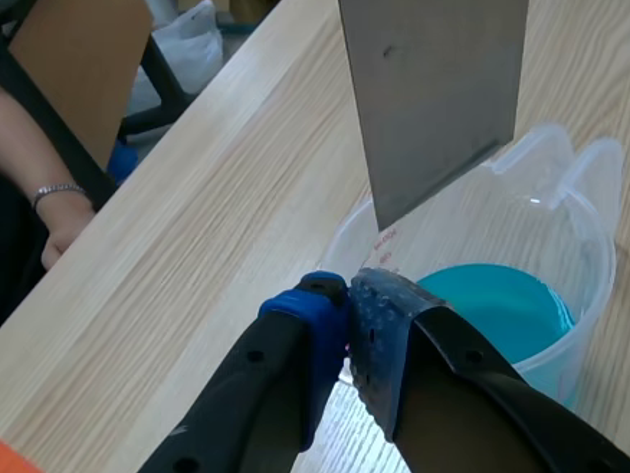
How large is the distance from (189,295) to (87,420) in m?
0.090

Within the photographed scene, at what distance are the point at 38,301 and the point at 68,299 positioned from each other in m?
0.027

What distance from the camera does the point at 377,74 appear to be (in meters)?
0.111

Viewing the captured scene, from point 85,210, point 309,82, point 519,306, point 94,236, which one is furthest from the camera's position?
point 85,210

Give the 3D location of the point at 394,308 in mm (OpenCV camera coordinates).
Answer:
(15, 14, 108)

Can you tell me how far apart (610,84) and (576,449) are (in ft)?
1.089

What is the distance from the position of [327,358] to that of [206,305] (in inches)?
8.84

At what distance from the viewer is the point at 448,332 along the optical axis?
0.320ft

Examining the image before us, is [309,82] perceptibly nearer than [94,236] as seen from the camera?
No

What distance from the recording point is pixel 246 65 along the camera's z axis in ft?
1.639

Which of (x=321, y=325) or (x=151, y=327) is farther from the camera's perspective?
(x=151, y=327)

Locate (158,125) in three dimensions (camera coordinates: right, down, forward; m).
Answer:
(-0.497, -0.352, 1.815)

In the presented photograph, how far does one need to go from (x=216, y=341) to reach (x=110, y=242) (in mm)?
138

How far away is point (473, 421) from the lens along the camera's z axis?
8.3 centimetres

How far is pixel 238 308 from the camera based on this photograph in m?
0.320

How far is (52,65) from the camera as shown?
108.4cm

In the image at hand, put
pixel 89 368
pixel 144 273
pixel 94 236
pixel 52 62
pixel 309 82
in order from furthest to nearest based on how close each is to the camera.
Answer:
1. pixel 52 62
2. pixel 309 82
3. pixel 94 236
4. pixel 144 273
5. pixel 89 368

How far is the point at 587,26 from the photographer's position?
1.271 ft

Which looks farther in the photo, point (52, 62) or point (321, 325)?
point (52, 62)

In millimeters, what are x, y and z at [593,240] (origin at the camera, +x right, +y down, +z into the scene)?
(90, 2, 184)

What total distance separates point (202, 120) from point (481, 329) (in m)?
0.306

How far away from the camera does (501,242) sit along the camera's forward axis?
0.764ft

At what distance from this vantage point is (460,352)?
0.301ft
